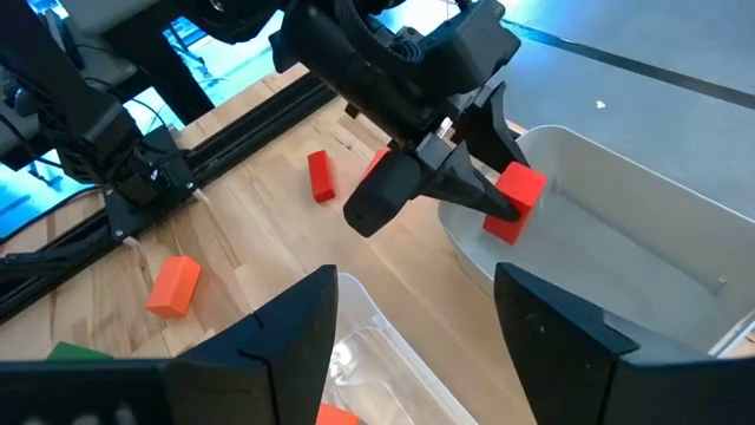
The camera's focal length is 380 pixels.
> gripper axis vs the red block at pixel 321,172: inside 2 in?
no
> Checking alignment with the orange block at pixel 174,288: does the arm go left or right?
left
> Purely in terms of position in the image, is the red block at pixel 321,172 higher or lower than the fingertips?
higher
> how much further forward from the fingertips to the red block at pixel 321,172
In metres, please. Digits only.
0.364
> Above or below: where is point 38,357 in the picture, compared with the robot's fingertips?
below
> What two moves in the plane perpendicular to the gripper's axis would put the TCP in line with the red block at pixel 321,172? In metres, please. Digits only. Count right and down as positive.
-0.089, 0.063
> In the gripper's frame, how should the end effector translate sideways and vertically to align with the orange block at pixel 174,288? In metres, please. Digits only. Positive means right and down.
-0.235, 0.161
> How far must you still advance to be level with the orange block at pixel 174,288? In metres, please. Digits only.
0.255
